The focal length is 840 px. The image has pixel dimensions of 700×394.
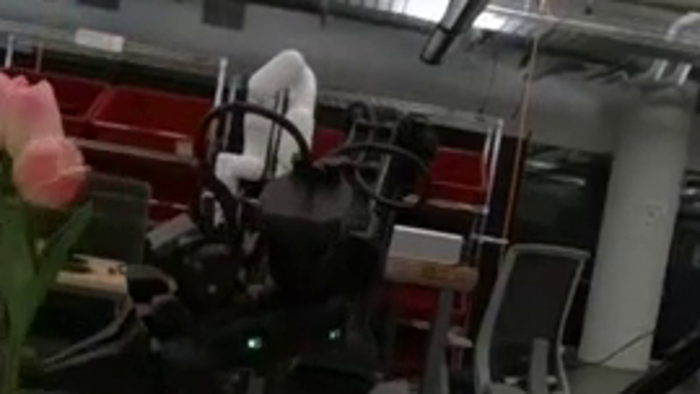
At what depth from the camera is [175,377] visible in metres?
0.502

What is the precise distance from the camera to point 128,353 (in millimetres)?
527

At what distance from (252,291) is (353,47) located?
4389mm

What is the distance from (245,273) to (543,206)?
4384mm

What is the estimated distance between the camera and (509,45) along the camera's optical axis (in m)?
4.790

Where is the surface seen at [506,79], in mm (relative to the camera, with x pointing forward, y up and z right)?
(4847, 662, 899)

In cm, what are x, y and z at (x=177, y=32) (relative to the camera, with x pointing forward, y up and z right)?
(478.9, 89.7, -94.7)

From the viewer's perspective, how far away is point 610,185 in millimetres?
4815

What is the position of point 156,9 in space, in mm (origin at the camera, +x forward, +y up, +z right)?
(4799, 1024, -1060)

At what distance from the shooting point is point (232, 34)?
4.800 metres

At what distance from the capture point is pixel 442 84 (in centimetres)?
485.2

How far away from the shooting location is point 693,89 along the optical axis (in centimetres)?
478.4

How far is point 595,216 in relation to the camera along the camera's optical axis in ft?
15.733

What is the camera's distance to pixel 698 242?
4.781 meters

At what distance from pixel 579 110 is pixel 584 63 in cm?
26.1
